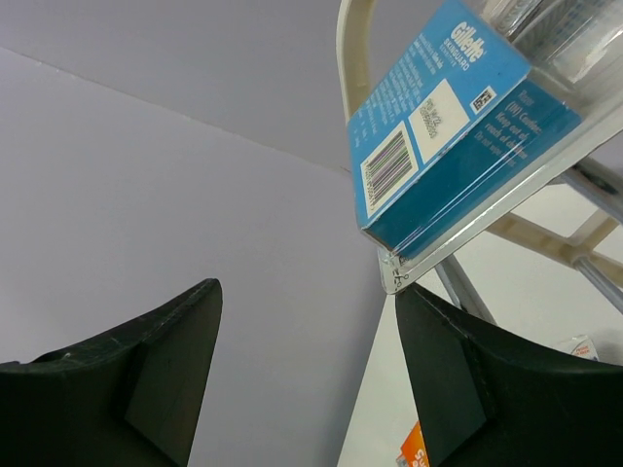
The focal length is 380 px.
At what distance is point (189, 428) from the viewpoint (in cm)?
11.0

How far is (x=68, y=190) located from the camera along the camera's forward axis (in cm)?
65.7

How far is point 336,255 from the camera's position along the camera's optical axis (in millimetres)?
824

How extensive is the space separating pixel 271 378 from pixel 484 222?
2.449 ft

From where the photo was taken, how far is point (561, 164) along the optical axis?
95mm

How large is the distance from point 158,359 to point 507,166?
102 mm

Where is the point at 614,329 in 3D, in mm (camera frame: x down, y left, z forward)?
(104, -327, 406)

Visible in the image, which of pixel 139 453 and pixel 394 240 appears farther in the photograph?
pixel 394 240

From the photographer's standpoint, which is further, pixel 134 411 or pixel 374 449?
pixel 374 449

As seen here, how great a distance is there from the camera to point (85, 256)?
665mm

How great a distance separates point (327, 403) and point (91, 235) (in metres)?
0.577

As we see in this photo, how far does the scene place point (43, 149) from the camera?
0.644 meters

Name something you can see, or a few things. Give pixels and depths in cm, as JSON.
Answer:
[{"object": "blue Gillette razor pack", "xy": [443, 117], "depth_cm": 11.4}]

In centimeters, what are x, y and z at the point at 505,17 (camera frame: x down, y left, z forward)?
(-6.7, -6.1, 11.8)

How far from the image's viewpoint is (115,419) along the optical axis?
0.232ft

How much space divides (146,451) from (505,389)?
75 mm

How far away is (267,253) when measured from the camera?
77.3 cm

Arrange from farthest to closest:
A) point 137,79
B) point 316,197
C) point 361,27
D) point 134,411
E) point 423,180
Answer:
point 316,197 → point 137,79 → point 361,27 → point 423,180 → point 134,411
